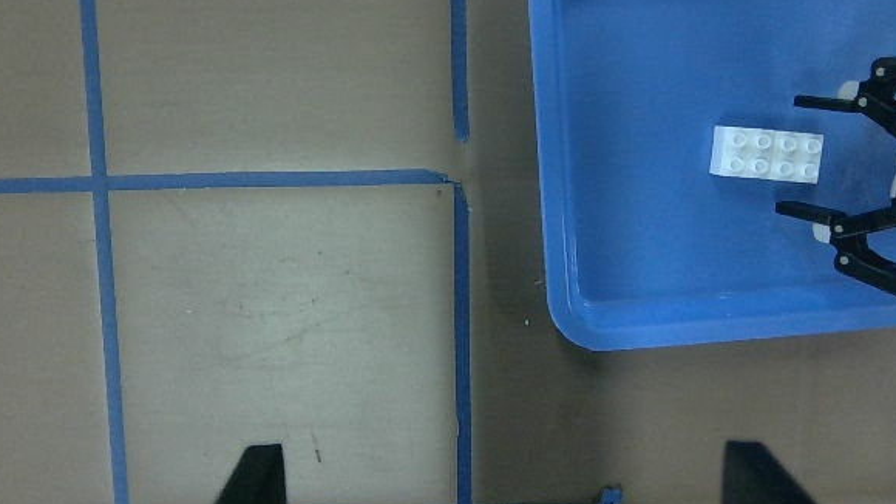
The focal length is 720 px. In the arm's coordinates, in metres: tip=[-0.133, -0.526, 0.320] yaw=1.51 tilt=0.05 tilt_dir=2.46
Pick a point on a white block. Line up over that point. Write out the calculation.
White block: at (745, 152)
Going straight down, the gripper lands at: (459, 244)
Offset right in the image ≈ 0.186 m
Offset up in the image ≈ 0.059 m
Image right, in the arm's axes = (cos(yaw), sin(yaw)) = (cos(1.51), sin(1.51)) = (0.061, 0.998)
Image up, in the arm's axes = (-sin(yaw), cos(yaw)) = (-0.998, 0.061)
Move = offset right * image right + offset up * image up = 0.186 * (0.061, 0.998) + 0.059 * (-0.998, 0.061) = (-0.048, 0.189) m
Goal = tip + move = (-0.133, -0.526) + (-0.048, 0.189) = (-0.181, -0.337) m
Length of the move = sqrt((-0.048)^2 + 0.189^2) = 0.195 m
Lined up already (within 0.02 m)? 0.195 >= 0.02, so no
